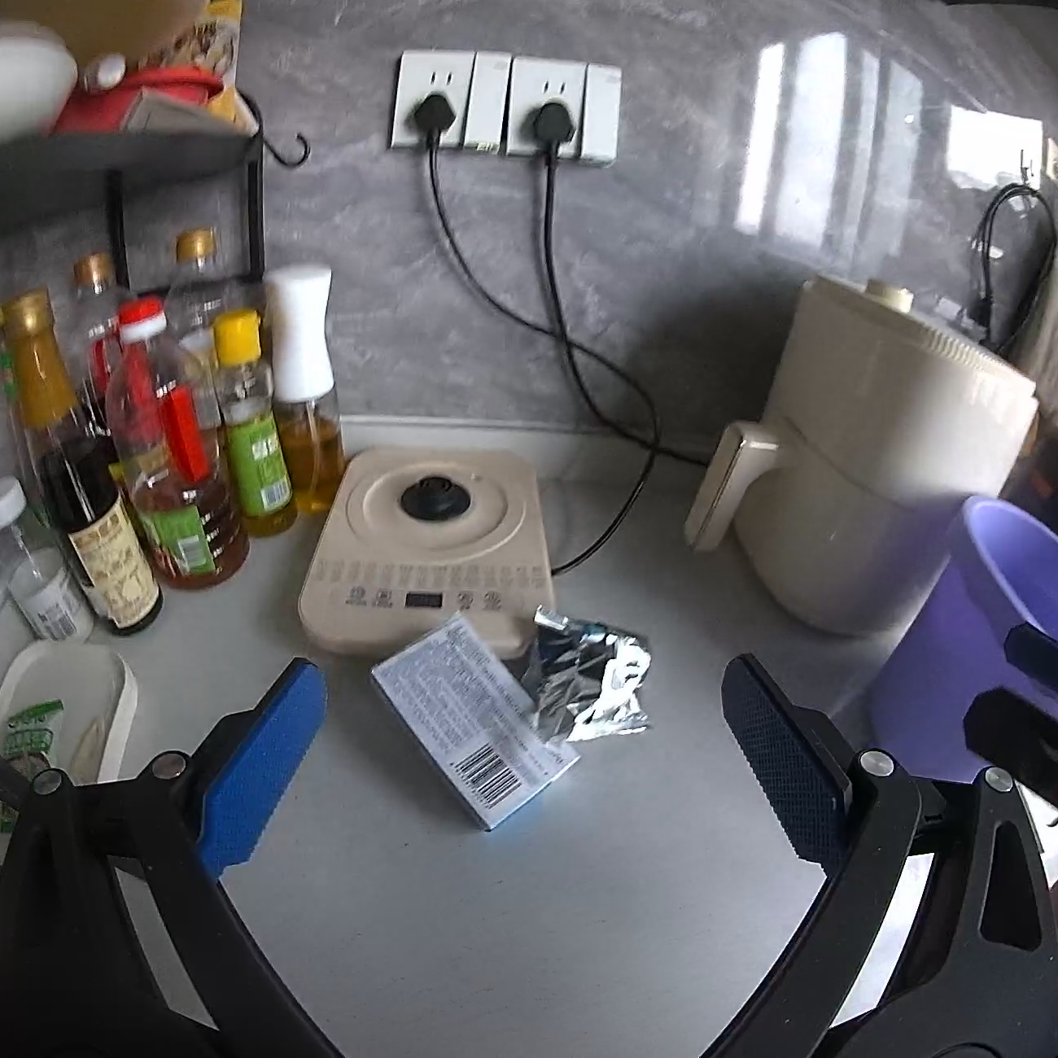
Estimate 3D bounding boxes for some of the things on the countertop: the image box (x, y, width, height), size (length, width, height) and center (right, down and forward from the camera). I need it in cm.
- white cardboard box: [373, 614, 206, 216]; [9.7, 6.0, 5.0]; [-2.9, 10.8, 25.2] cm
- crumpled silver foil: [522, 607, 129, 135]; [7.3, 7.2, 4.8]; [3.3, 8.9, 28.7] cm

